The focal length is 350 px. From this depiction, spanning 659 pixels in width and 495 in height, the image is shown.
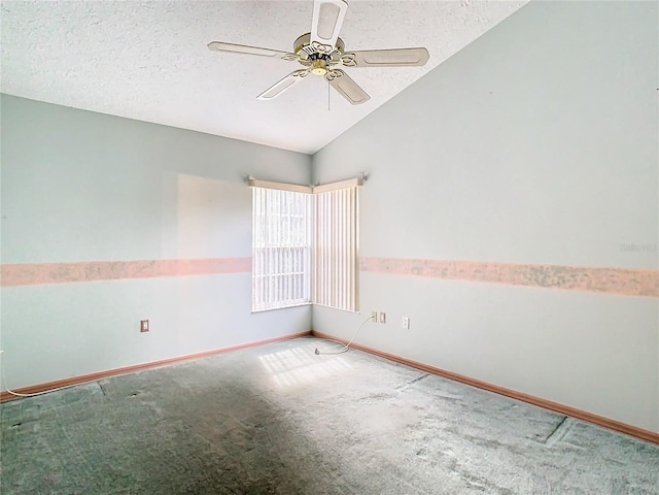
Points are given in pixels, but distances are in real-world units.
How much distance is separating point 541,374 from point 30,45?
4478 mm

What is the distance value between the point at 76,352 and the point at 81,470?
160cm

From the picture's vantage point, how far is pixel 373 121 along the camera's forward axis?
4117mm

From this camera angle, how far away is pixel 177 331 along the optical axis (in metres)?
3.88

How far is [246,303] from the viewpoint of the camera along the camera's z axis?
4395 millimetres

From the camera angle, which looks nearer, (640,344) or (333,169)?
(640,344)

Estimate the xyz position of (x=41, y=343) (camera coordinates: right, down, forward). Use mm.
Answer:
(-2543, 851, 3133)

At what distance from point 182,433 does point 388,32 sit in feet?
11.0

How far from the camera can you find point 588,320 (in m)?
2.60

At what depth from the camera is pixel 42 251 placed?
3131 millimetres

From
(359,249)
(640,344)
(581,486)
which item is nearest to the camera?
(581,486)

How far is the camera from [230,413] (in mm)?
2727

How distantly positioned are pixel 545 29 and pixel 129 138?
151 inches

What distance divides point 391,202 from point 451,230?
2.60 feet

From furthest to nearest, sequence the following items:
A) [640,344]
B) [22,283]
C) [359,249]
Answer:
[359,249], [22,283], [640,344]

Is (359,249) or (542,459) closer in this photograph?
(542,459)

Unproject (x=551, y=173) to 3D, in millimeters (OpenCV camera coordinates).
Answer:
(1730, -574, 2764)

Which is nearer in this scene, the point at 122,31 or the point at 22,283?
the point at 122,31

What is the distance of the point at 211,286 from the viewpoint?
4125mm

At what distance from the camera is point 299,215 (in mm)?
4934

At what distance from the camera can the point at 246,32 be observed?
2.61m

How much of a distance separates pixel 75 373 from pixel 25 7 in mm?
2904

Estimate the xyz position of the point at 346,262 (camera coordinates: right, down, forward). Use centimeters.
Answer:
(21, 19, 448)
